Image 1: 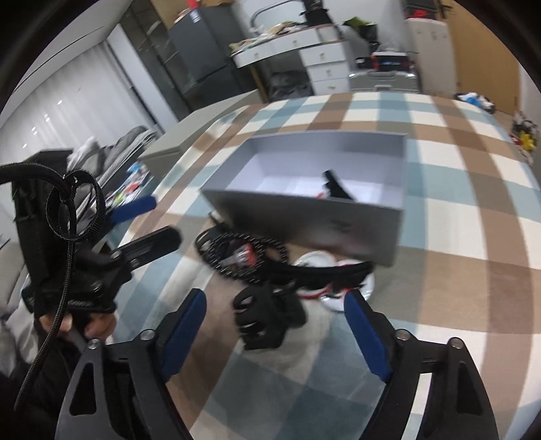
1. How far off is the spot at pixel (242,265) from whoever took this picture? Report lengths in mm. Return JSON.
{"result_mm": 180}
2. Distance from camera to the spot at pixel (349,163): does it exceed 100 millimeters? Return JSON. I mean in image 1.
{"result": true}
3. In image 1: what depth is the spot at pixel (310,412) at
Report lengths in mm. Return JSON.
{"result_mm": 101}
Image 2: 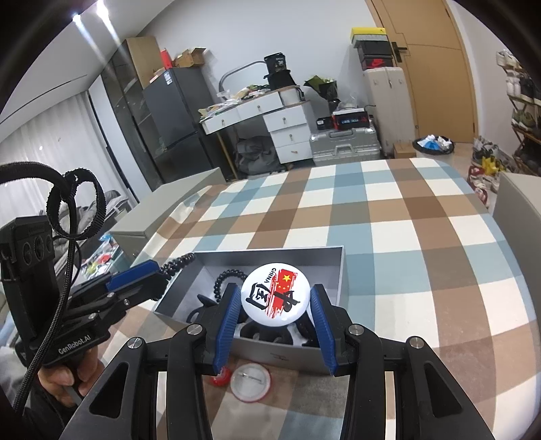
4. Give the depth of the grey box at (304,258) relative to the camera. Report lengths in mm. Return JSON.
{"result_mm": 201}
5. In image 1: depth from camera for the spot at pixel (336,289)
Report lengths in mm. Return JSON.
{"result_mm": 142}
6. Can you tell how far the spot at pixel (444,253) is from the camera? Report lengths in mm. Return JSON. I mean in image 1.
{"result_mm": 132}
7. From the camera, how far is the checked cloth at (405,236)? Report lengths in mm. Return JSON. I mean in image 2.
{"result_mm": 239}
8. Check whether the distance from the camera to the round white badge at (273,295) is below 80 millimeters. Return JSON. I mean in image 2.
{"result": false}
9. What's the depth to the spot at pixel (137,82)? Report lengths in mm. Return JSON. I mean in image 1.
{"result_mm": 1875}
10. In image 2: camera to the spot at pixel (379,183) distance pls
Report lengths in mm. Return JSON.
{"result_mm": 363}
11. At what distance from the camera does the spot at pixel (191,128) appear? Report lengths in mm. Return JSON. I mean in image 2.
{"result_mm": 1728}
